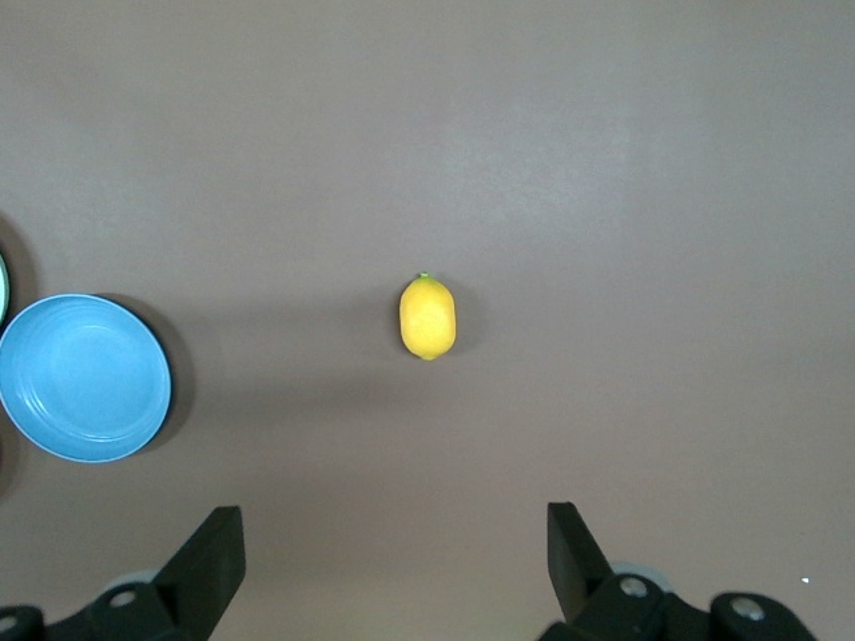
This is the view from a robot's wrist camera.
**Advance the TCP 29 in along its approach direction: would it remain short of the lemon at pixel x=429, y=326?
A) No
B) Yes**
A

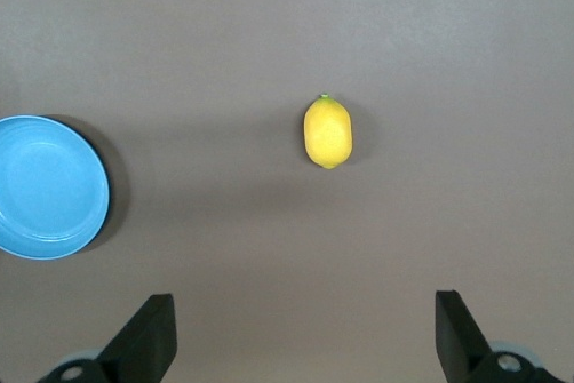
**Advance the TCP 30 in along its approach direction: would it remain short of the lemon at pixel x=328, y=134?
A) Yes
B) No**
B

